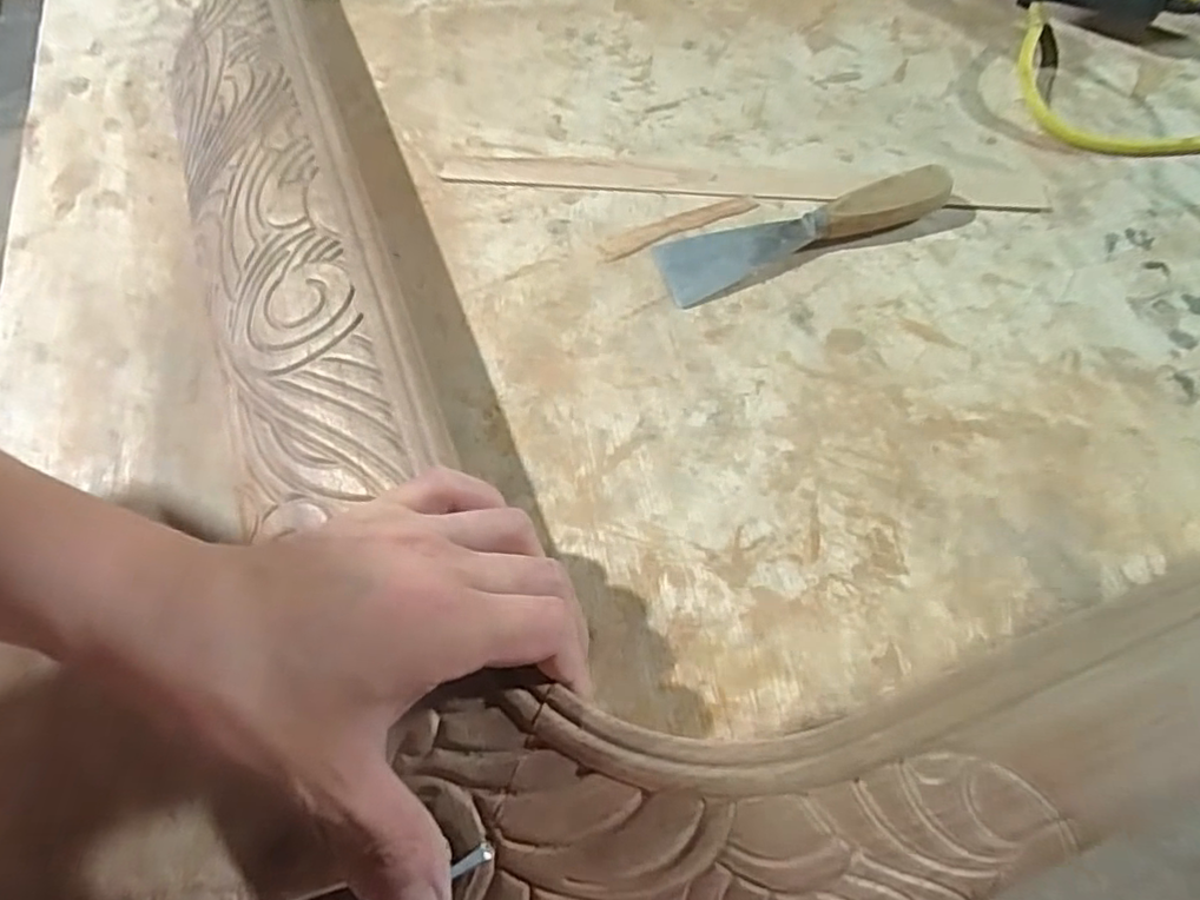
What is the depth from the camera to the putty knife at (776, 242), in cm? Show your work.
Edges: (663, 280), (952, 184)
Real size parallel to the image plane ~ 16.7 cm
Size in the image = sqrt((952 - 663)**2 + (280 - 184)**2) = 305 px
Focal length ~ 720 px
Distance from the camera = focal length * real size / size in the image = 720 * 16.7 / 305 = 39.4 cm
